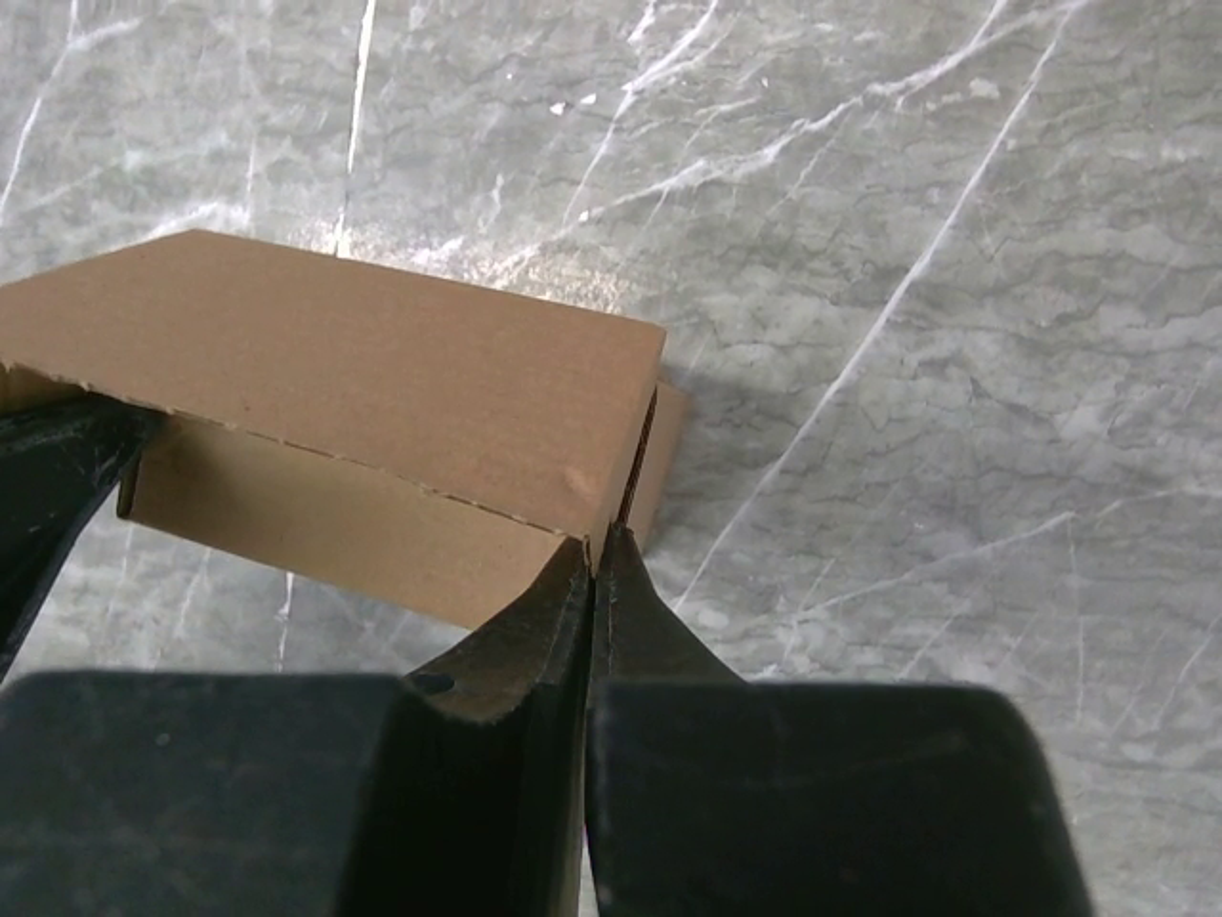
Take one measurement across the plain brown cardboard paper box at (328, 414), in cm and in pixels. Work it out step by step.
Physical span ≈ 7.3 cm
Opposite edges: (296, 569), (359, 265)
Apparent span = √((359 - 296)² + (569 - 265)²) = 310 px
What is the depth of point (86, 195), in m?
0.268
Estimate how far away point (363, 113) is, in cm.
25.2
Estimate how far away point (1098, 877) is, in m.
0.246
